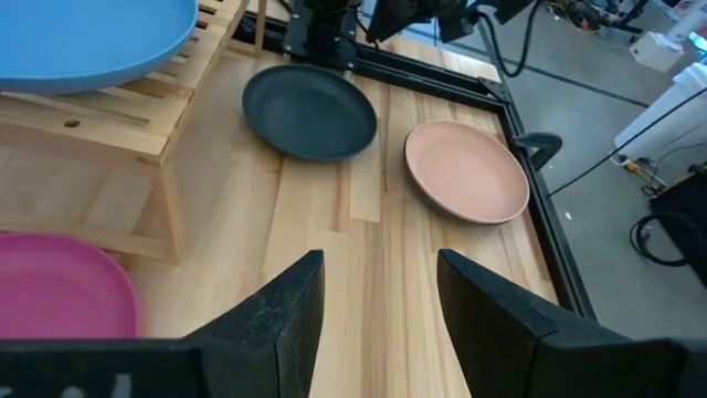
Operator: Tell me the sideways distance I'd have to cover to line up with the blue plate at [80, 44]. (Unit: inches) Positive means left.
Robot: 8.1
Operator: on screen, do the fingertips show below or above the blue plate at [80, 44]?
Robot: below
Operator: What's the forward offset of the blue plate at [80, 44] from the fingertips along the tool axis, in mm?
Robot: 183
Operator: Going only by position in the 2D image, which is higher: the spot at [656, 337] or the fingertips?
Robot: the fingertips
